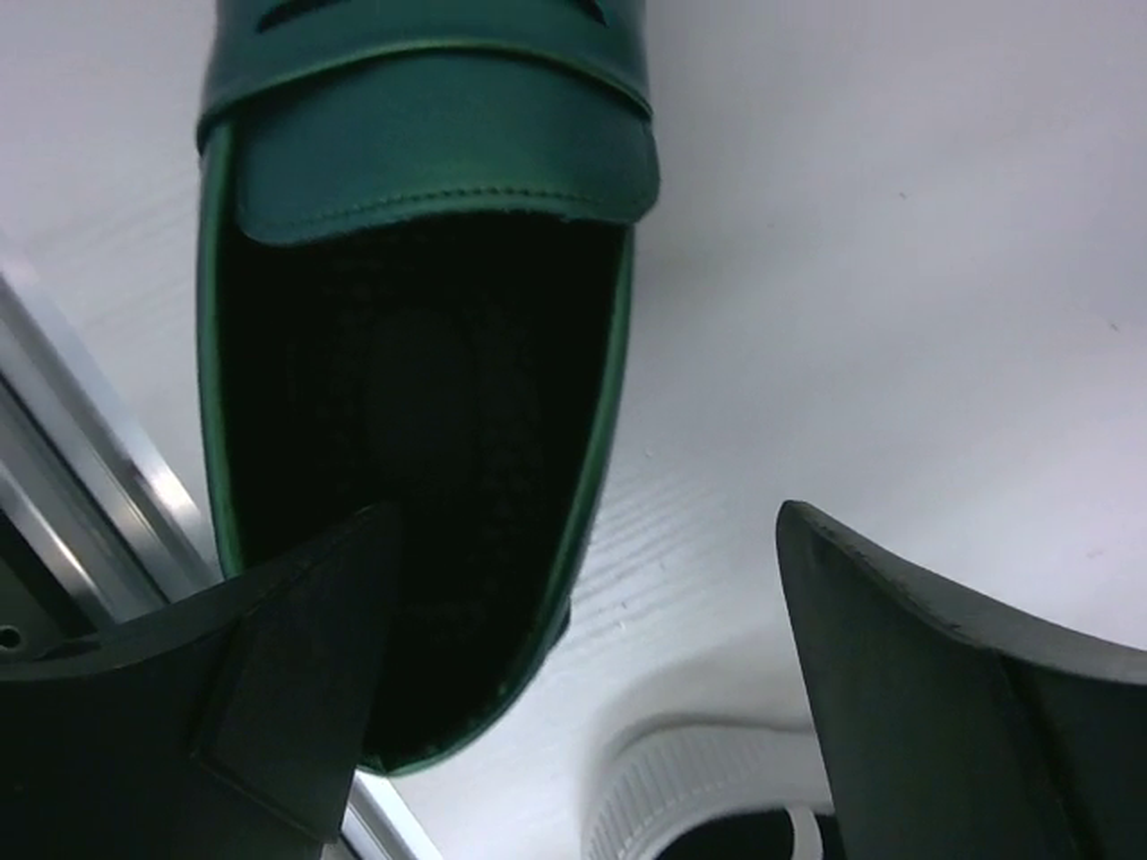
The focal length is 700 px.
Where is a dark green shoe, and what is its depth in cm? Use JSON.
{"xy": [432, 169], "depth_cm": 11.4}
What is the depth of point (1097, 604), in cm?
26.8
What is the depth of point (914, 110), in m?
0.214
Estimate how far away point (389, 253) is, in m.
0.173
